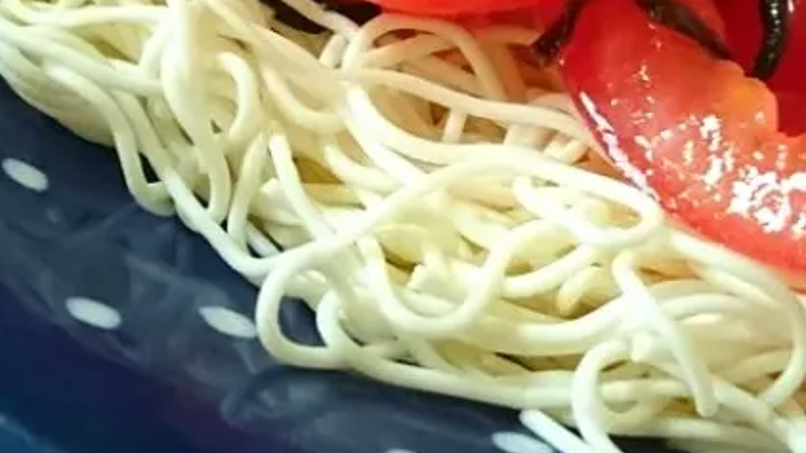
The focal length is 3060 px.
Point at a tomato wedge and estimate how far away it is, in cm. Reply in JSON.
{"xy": [780, 172], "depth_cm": 25.9}
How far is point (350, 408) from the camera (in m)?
0.251
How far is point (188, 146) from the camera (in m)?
0.273
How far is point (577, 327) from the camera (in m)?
0.262
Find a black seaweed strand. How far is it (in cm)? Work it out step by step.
Pixel: (644, 4)
Edge pixels: (549, 21), (728, 44)
Size in pixels = √((728 - 549)² + (44 - 21)²) = 180 px
Physical size ≈ 1.6 cm
Distance from the camera = focal length × physical size / size in pixels = 3060 × 1.6 / 180 = 27.2 cm
